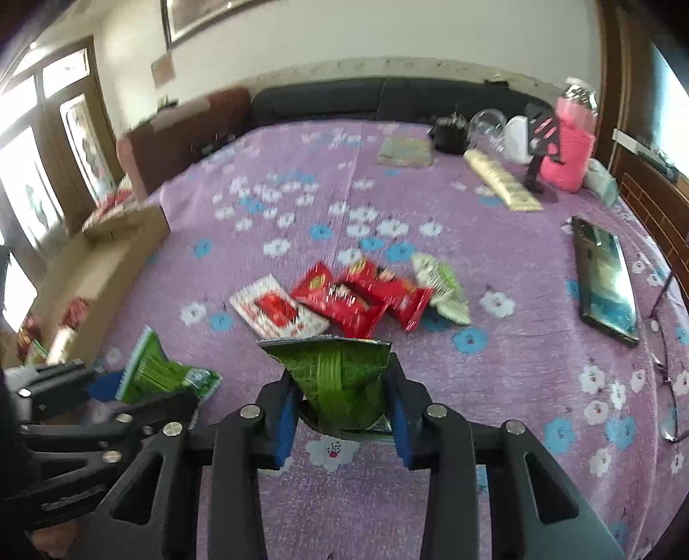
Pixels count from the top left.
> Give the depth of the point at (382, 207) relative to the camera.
10.1in.
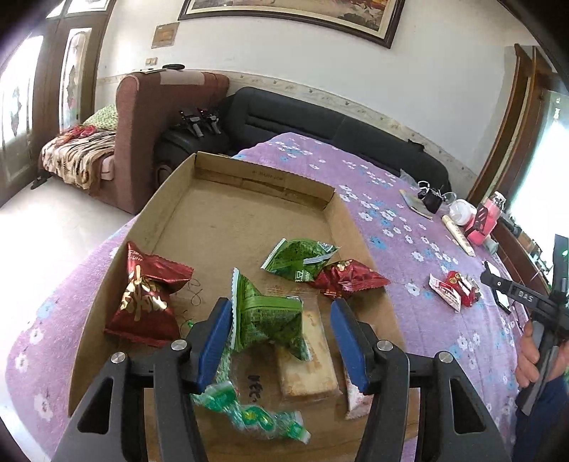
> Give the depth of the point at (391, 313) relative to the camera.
6.1in.
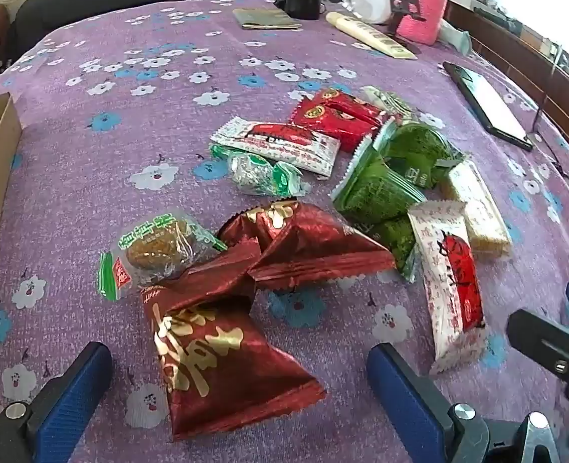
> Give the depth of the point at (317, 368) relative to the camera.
4.3in.
